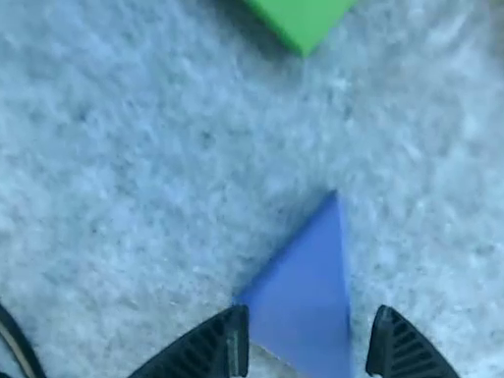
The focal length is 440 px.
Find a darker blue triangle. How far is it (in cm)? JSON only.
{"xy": [297, 299], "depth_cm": 11.5}
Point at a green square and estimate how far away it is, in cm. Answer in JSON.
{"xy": [301, 22], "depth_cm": 9.1}
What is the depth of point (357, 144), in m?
0.109
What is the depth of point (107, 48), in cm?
10.2
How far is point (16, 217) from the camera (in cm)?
11.8
